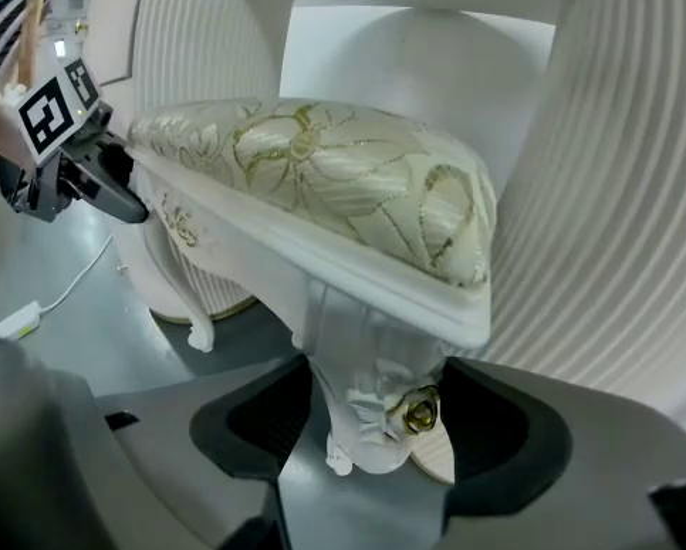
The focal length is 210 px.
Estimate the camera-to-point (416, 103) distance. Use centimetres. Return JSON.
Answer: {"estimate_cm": 39.8}
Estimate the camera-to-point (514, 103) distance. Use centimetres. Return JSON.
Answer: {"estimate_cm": 28.5}
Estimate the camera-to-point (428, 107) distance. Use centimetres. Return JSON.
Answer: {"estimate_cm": 39.1}
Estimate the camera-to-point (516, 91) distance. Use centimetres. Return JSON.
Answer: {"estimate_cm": 26.9}
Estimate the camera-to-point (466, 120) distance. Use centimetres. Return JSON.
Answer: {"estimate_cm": 36.4}
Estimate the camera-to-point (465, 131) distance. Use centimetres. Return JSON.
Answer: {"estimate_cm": 38.1}
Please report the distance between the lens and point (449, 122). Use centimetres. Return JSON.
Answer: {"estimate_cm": 38.7}
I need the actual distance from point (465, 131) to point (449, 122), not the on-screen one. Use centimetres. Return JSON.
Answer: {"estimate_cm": 4.2}
